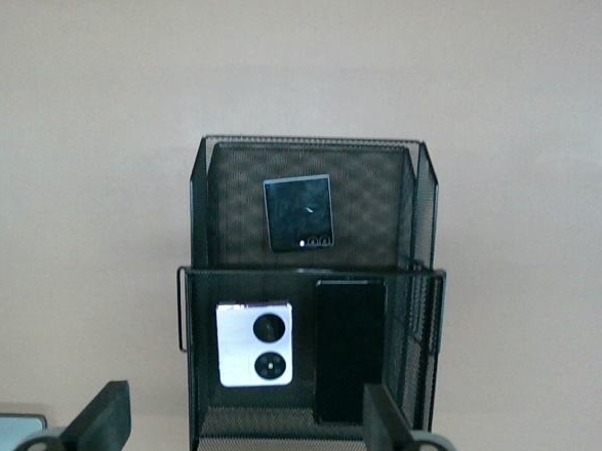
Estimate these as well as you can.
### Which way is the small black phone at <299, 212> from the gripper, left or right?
Right, no doubt.

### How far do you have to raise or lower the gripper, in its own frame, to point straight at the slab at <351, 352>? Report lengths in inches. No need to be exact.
Move the gripper 3 inches down.

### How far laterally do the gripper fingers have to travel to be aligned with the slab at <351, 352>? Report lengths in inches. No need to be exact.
4 inches right, more or less.

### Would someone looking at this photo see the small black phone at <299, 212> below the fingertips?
Nope.

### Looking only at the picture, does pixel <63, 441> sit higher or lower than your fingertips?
Pixel <63, 441> is lower in the picture.

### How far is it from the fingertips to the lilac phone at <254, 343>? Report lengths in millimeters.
234 millimeters, roughly.

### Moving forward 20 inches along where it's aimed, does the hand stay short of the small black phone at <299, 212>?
Nope

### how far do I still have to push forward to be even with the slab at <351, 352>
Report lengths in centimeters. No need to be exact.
It's 24 centimeters.

